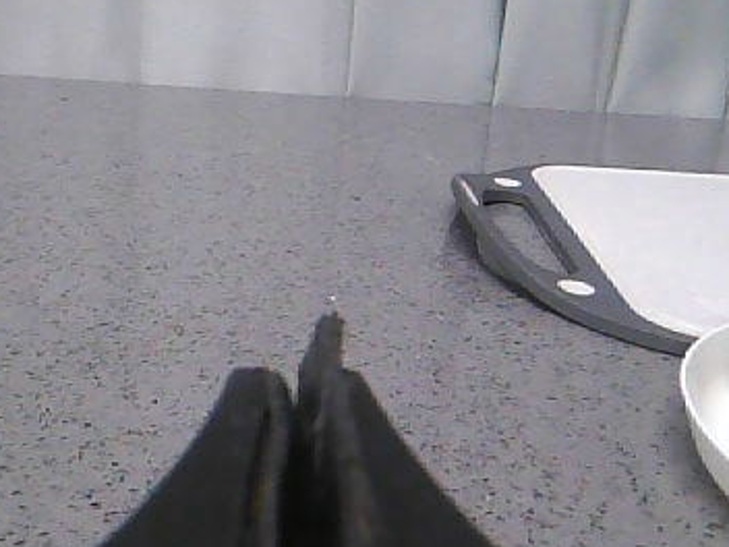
Query: What distance separates the spot at pixel [293, 516] from the camera? (in centimetres)
Result: About 11.5 centimeters.
Query: camera distance: the spot at pixel [442, 373] less than the spot at pixel [1, 208]? (Y/N)
Result: Y.
Query: camera distance: the spot at pixel [92, 25] less than the spot at pixel [553, 193]? (Y/N)
Result: N.
Query: Tell me which of the spot at pixel [199, 71] and the spot at pixel [603, 247] sits nearer to the lens.
Result: The spot at pixel [603, 247].
